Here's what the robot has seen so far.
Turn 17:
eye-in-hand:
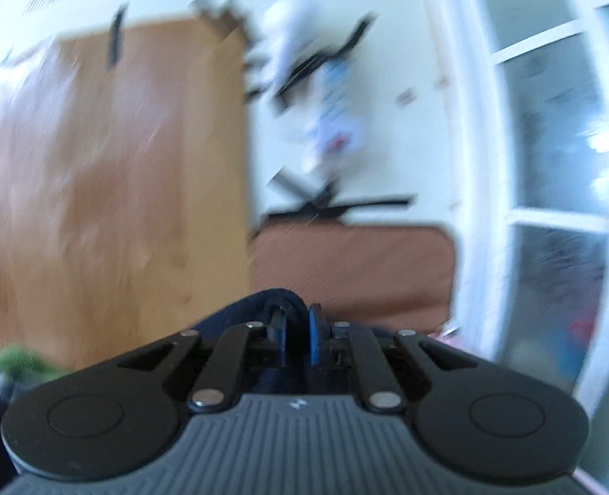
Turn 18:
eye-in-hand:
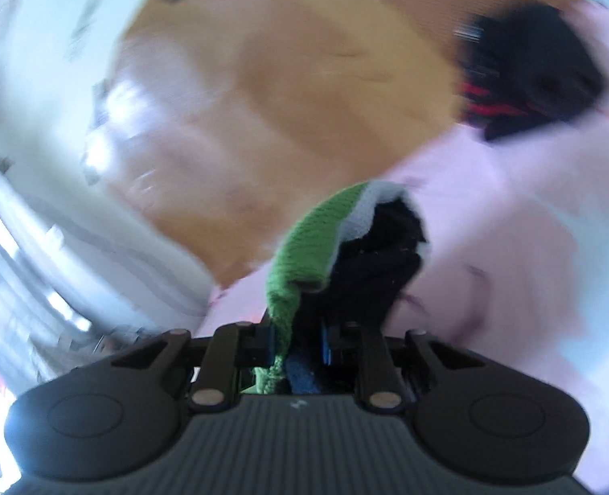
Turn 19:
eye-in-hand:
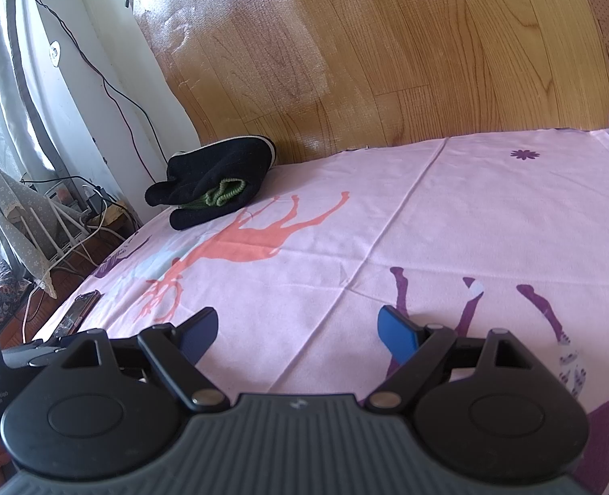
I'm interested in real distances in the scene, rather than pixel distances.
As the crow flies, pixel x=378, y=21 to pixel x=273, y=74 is 0.157 m.
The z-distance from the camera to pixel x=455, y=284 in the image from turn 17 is 0.463 m.
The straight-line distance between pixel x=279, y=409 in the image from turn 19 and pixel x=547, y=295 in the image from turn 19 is 0.139 m.
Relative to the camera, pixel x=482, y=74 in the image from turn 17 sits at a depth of 0.390 m.
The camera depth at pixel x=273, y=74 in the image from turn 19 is 0.355 m.
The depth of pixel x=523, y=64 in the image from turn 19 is 0.229 m.
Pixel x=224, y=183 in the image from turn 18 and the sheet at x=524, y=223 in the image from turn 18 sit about 0.475 m from each other.
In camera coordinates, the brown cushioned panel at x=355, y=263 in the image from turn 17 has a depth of 0.420 m.
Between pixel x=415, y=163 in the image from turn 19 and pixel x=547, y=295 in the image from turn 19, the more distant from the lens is pixel x=415, y=163 in the image from turn 19.
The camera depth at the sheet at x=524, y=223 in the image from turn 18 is 0.198 m.
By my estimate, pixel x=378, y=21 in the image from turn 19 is 0.279 m from the camera.
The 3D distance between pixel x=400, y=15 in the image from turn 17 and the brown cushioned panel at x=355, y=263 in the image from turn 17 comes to 0.481 m.
